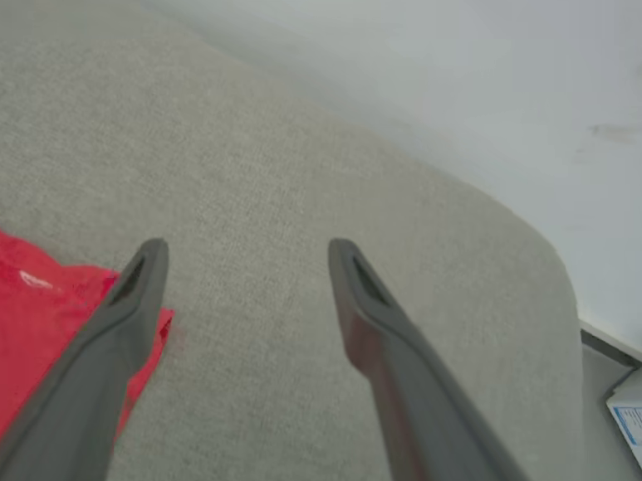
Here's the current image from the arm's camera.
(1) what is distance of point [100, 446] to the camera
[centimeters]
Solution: about 6.3 cm
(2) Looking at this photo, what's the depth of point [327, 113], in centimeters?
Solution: about 35.2 cm
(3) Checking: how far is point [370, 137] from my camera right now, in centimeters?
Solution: about 36.3 cm
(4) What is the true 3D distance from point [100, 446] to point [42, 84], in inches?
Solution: about 10.3 in
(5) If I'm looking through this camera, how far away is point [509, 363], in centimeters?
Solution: about 32.2 cm
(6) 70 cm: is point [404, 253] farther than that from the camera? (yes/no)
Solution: no
